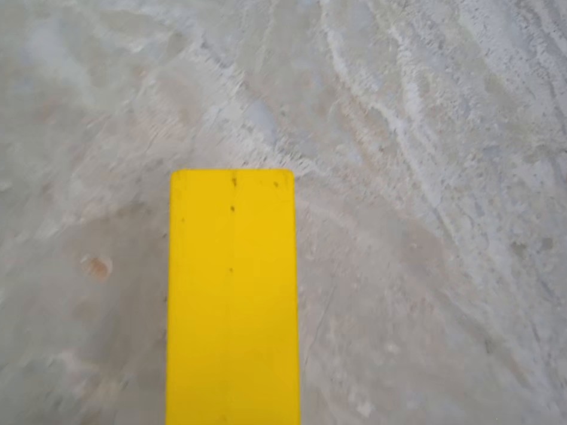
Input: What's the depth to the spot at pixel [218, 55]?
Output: That's 0.165 m.
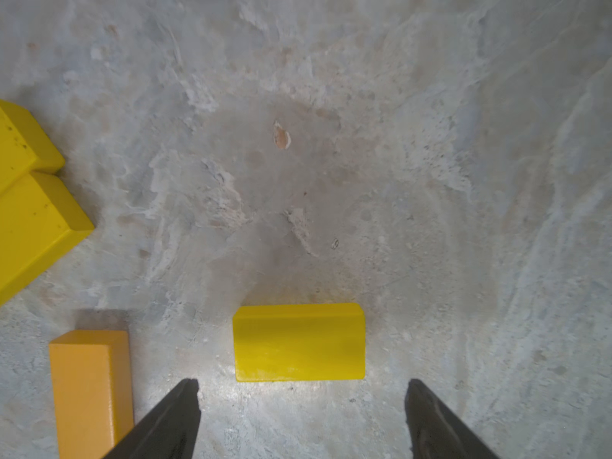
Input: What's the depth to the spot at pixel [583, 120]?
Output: That's 0.128 m.
